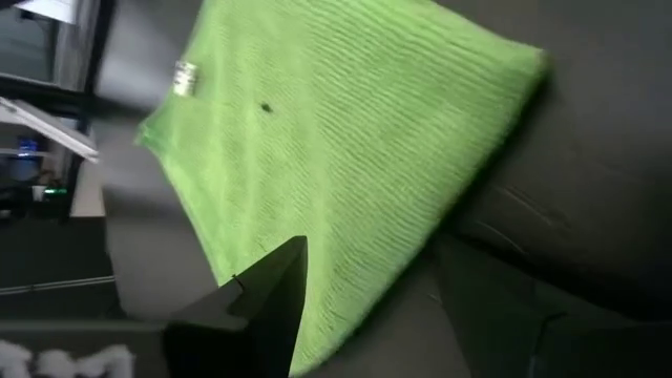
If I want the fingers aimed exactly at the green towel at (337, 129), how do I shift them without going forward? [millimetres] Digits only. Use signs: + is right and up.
(-11, 31)
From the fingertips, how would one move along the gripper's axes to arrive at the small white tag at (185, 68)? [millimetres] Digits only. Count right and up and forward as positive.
(-119, 53, 159)
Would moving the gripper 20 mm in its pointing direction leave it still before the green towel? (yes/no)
yes
